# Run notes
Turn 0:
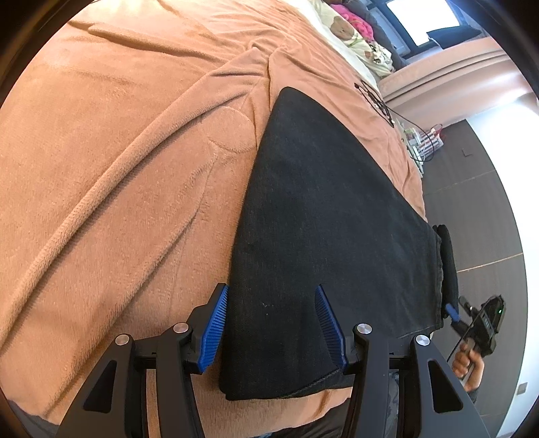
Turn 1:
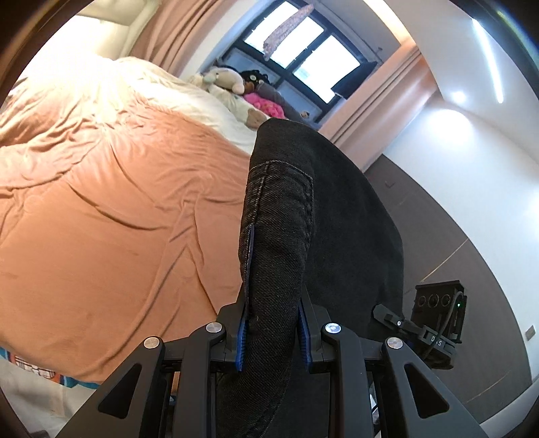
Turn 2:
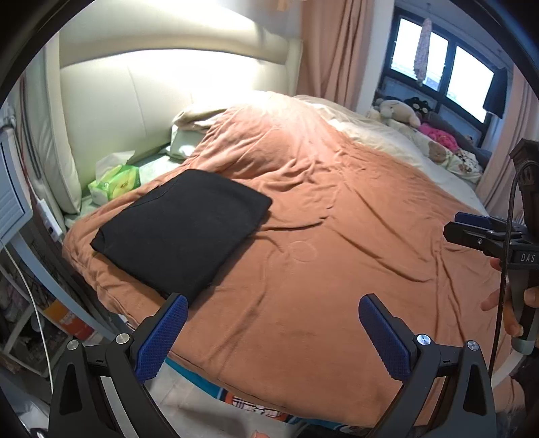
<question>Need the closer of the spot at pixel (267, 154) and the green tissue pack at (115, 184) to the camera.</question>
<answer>the green tissue pack at (115, 184)</answer>
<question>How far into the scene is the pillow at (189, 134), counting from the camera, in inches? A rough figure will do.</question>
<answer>23 inches</answer>
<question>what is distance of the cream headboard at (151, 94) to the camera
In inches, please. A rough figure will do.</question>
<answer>19 inches</answer>
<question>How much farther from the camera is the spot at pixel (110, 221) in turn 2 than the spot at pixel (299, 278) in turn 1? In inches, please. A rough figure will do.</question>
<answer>8 inches</answer>
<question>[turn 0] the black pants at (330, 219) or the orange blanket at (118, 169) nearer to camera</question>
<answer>the orange blanket</answer>
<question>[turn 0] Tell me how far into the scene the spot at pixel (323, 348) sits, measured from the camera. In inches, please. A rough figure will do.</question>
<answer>5 inches</answer>
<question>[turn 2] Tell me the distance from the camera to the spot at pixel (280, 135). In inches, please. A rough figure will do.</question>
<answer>23 inches</answer>
